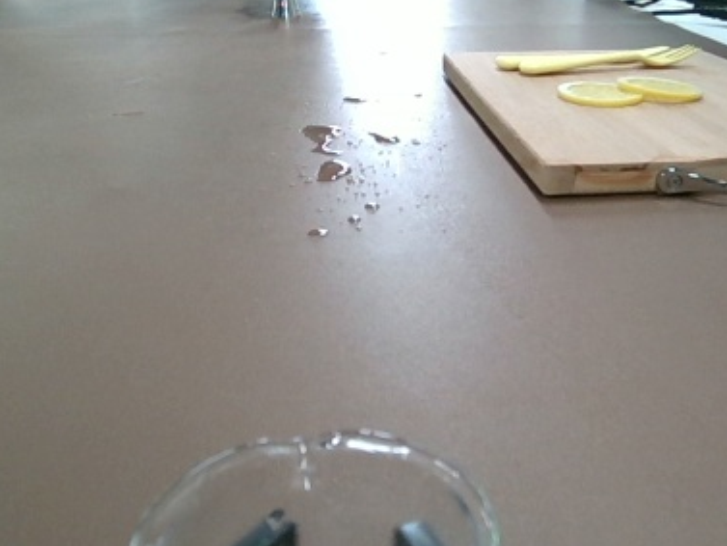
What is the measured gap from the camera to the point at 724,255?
0.313 meters

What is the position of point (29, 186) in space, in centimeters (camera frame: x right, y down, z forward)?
(-18.4, -4.8, 42.2)

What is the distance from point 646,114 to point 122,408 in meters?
0.368

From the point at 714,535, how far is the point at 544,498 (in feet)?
0.133

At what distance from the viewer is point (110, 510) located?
19.1 centimetres

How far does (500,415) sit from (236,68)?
1.888 feet

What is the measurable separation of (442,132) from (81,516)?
1.207ft

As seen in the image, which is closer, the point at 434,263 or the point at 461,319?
the point at 461,319

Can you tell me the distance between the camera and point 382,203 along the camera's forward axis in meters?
0.381

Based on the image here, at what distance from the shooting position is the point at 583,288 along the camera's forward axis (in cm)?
29.0

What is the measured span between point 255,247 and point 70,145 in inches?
8.76

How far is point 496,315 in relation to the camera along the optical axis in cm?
27.3

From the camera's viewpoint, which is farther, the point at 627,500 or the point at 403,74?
the point at 403,74

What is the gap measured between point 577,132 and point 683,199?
0.079 m

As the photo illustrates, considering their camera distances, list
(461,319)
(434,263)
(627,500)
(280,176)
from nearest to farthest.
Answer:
(627,500) → (461,319) → (434,263) → (280,176)

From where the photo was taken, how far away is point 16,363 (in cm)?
25.6

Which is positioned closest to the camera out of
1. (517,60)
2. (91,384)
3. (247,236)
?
(91,384)

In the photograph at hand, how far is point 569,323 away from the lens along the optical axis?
267 millimetres

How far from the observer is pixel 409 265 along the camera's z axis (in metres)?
0.315

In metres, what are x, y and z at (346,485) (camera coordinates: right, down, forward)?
(-0.003, 0.040, 0.141)

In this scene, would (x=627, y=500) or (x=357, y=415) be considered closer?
(x=627, y=500)

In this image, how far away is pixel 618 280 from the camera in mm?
296

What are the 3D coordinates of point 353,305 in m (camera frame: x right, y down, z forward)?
(-0.003, 0.012, 0.285)
